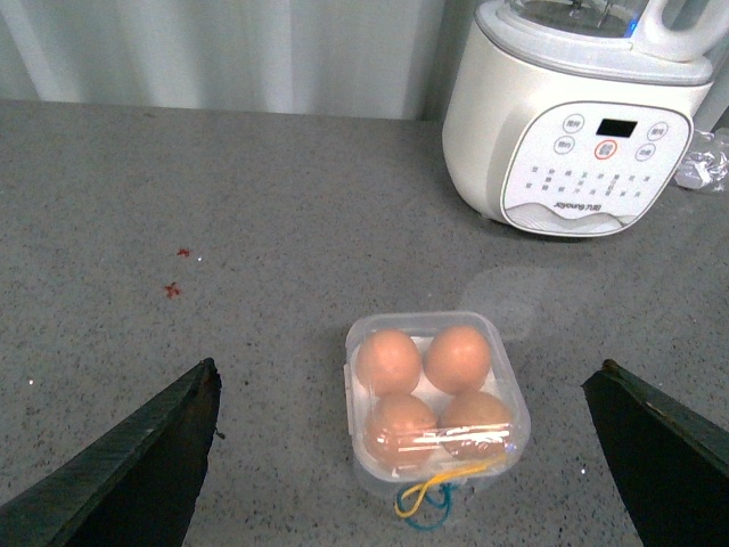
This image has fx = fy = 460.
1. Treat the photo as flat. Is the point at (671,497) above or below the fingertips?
Below
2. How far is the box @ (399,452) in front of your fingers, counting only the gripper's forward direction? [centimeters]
9.0 cm
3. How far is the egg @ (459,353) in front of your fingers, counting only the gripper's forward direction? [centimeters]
15.3 cm
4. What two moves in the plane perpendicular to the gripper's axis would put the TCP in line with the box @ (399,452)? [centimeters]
Right 1.1 cm / down 13.6 cm
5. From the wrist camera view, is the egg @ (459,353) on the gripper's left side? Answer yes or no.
No
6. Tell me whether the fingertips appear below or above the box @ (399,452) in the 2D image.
Above
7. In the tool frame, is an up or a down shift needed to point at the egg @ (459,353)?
Down
